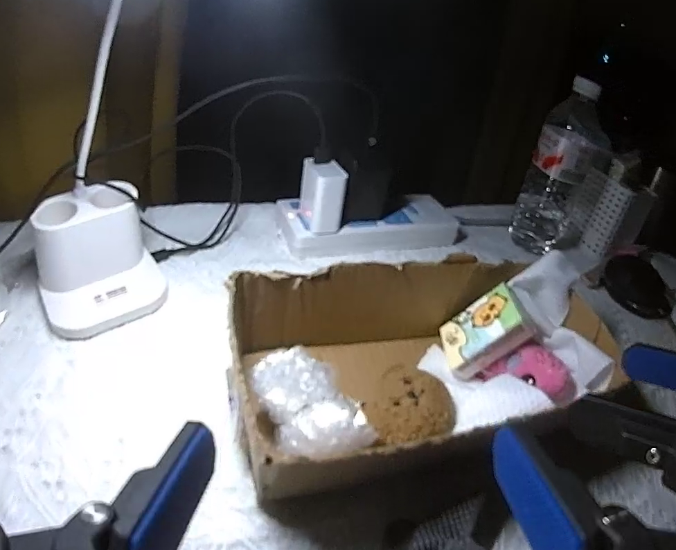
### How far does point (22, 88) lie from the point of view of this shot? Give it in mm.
308 mm.

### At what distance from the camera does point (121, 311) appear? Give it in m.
0.289 m.

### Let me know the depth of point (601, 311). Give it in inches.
16.4 in.

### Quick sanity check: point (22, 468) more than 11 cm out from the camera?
Yes.

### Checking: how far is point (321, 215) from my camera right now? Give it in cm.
38.0 cm.

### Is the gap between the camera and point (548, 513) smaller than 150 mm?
Yes.

